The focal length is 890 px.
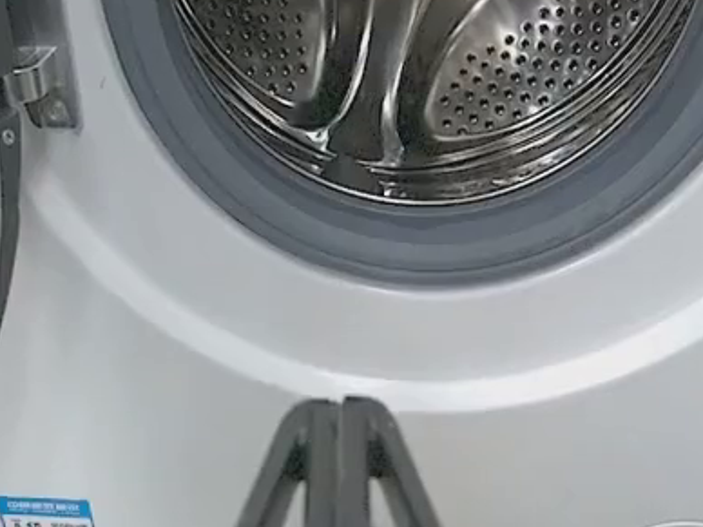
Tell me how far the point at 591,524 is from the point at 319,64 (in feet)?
1.573

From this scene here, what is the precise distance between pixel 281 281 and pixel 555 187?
168 millimetres

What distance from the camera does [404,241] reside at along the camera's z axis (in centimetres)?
52.3

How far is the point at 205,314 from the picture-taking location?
54.3 centimetres

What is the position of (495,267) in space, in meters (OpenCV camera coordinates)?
(0.083, 0.003, 0.520)

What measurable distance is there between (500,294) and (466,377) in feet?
0.199

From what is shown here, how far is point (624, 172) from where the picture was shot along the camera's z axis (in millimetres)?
488

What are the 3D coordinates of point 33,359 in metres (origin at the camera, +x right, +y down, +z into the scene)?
(-0.196, 0.060, 0.545)

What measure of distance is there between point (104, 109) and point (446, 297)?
8.62 inches

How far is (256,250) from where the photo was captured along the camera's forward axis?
524 mm

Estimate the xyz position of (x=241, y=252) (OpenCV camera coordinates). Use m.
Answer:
(-0.065, -0.005, 0.525)

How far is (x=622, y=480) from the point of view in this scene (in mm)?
566

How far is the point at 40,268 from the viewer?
1.686 ft

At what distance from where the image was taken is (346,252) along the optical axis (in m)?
0.524

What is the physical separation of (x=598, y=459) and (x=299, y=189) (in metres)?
0.255

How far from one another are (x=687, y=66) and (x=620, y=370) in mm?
175

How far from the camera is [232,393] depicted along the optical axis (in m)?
0.549

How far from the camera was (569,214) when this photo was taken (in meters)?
0.502
